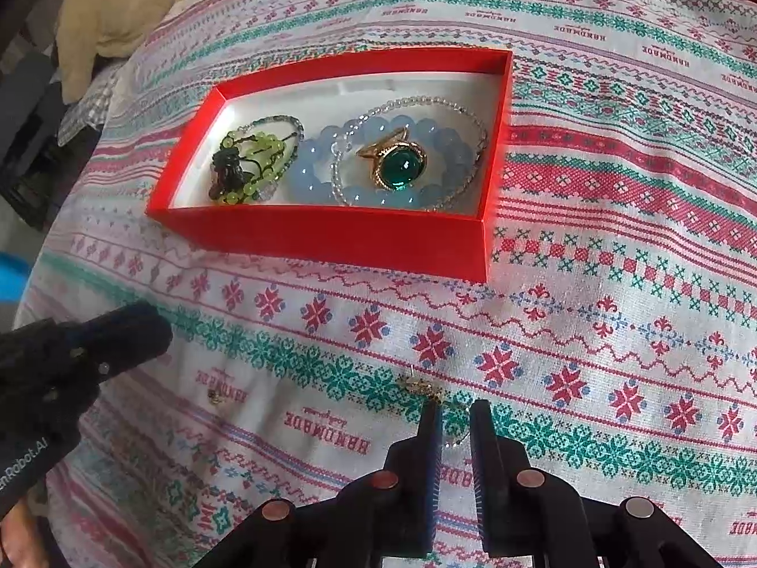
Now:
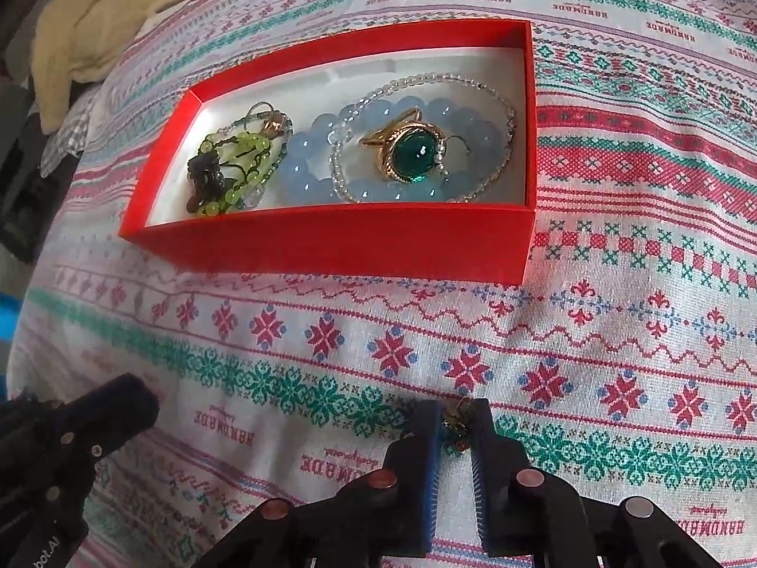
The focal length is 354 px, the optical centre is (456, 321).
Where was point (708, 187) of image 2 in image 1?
[670, 206]
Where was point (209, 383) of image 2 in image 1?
[213, 347]
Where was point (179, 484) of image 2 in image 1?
[175, 434]
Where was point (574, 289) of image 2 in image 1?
[531, 291]
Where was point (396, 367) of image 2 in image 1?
[369, 339]
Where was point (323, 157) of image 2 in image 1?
[326, 163]
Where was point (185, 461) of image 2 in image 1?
[183, 414]
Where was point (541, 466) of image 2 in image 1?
hidden
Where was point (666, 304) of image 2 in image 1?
[613, 308]
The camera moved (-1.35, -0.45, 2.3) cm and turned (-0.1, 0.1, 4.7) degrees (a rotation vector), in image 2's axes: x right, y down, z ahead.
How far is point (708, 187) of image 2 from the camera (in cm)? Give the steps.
In image 1: (670, 206)
Lens distortion: too large to triangulate
Depth by eye: about 12.3 cm
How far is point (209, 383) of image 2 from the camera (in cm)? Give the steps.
In image 1: (213, 347)
Lens distortion: too large to triangulate
Depth by eye: about 13.2 cm
